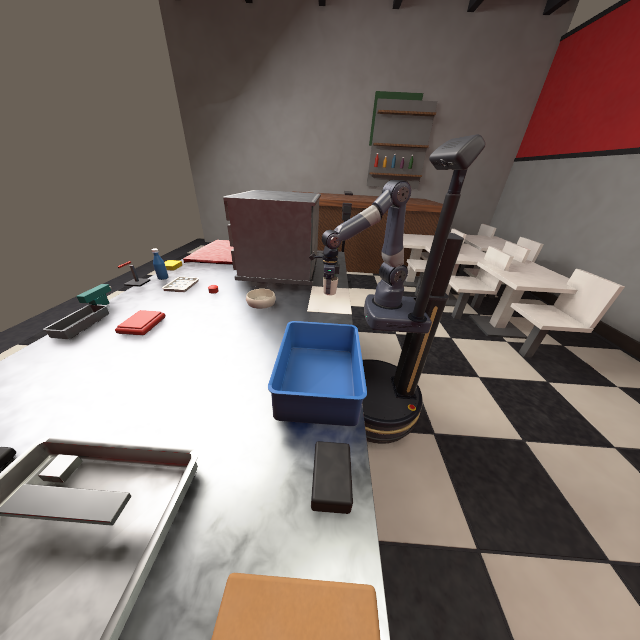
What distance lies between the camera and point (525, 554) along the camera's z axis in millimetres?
1143

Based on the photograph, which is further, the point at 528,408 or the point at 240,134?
the point at 240,134

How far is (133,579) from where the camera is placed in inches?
15.86

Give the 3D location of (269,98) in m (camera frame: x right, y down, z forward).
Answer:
(-0.877, -3.845, 4.242)

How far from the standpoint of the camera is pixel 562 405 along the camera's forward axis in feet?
6.311

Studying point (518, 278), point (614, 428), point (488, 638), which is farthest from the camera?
point (518, 278)

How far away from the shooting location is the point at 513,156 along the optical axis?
4481 millimetres

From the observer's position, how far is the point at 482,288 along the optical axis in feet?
8.869

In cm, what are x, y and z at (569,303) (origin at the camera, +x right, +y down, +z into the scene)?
(228.3, -15.1, 223.6)

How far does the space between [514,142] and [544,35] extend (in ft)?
4.329

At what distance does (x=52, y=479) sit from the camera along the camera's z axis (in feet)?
1.825

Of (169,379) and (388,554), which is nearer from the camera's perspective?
(169,379)

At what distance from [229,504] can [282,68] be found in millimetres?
5767

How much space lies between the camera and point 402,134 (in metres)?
4.361

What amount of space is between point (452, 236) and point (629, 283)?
125.19 inches

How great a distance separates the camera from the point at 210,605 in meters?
0.419

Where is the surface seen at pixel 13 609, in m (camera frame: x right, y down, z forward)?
(-0.505, 0.477, 0.403)

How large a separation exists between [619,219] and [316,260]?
3620 mm

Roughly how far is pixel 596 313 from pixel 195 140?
6261 millimetres

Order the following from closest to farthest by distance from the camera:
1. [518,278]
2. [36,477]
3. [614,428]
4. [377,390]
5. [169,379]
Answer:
[36,477] → [169,379] → [377,390] → [614,428] → [518,278]

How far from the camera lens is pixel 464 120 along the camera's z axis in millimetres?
4257

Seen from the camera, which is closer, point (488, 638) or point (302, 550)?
point (302, 550)

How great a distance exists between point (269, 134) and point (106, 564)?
5.627m
